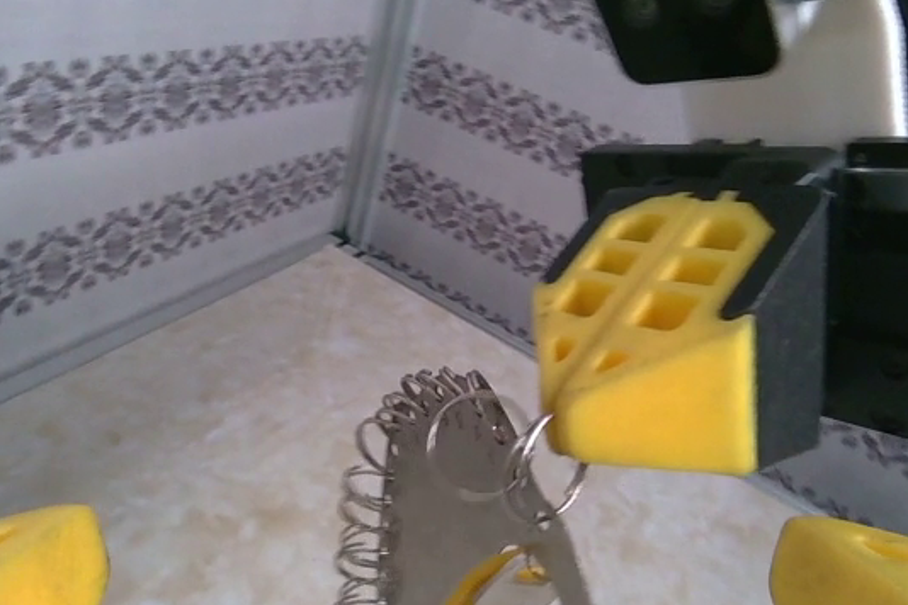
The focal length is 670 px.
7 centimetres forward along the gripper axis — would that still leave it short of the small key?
No
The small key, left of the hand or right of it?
With the gripper as reference, the small key sits to the right.
